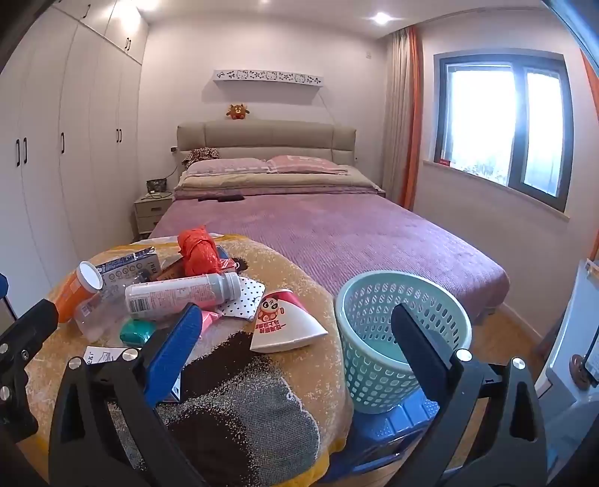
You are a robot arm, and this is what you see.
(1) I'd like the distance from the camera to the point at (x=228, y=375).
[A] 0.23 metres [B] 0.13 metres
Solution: A
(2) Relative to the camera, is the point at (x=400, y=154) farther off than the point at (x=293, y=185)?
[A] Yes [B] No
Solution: A
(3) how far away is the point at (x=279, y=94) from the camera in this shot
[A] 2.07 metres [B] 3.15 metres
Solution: A
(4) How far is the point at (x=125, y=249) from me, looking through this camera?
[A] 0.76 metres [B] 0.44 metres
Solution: B
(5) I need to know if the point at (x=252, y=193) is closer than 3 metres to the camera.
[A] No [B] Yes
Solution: B
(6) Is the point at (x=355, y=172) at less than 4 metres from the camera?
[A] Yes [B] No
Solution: A
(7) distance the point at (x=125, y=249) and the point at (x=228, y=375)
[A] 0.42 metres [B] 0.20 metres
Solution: A
